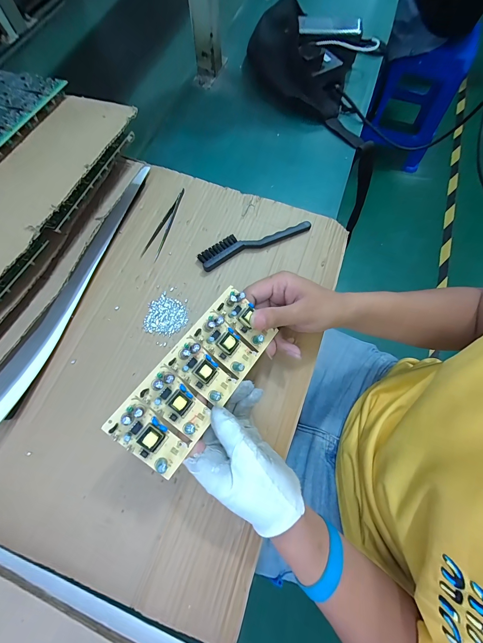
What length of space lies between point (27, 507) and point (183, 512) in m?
0.156

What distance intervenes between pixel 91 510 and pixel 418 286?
1499 mm

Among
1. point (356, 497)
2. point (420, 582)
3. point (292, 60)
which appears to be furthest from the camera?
point (292, 60)

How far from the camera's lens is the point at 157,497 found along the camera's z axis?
0.947ft

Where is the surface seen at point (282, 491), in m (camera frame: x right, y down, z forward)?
(0.036, 0.147, 0.233)

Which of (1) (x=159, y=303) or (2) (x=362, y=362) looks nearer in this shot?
(1) (x=159, y=303)

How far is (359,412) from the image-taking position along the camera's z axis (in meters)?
0.437

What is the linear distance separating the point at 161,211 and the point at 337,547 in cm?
46.8

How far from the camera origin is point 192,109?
497 mm

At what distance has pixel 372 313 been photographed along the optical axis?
1.068ft

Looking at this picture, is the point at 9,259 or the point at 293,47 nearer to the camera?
the point at 9,259

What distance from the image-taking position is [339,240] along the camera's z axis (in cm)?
40.9

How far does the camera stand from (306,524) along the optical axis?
25.9 centimetres

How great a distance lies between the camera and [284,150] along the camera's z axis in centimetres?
47.1

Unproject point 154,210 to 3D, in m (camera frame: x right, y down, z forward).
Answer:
(-0.132, -0.170, 0.412)

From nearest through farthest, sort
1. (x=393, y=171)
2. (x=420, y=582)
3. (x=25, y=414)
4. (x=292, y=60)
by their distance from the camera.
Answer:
(x=420, y=582), (x=25, y=414), (x=292, y=60), (x=393, y=171)

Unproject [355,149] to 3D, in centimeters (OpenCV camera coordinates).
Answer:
(19.3, -29.2, 45.8)

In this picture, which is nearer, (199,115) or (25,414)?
(25,414)

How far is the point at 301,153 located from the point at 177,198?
23.6 centimetres

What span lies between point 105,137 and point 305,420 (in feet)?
1.758

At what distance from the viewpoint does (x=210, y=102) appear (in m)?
0.494

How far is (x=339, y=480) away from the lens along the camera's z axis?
1.375 ft

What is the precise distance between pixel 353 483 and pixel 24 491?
1.347ft
